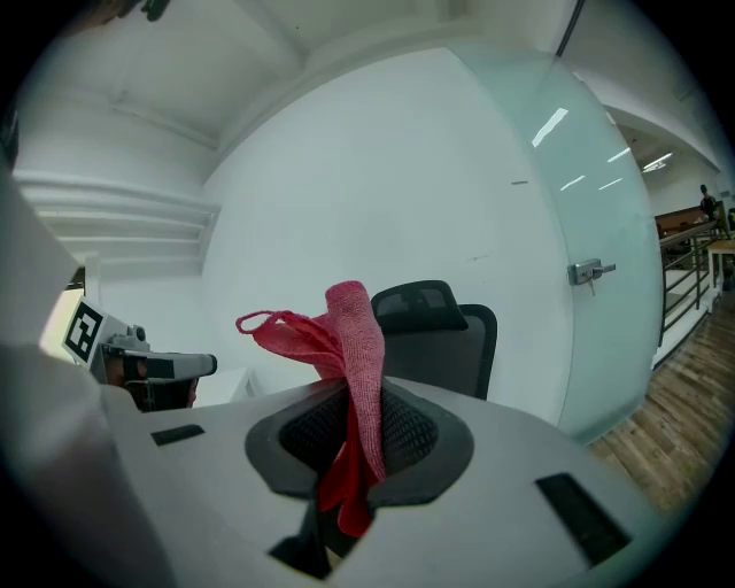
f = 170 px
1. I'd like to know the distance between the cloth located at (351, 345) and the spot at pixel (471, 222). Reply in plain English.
It comes to 0.754 meters.
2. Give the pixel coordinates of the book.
I can't find the book in this picture.
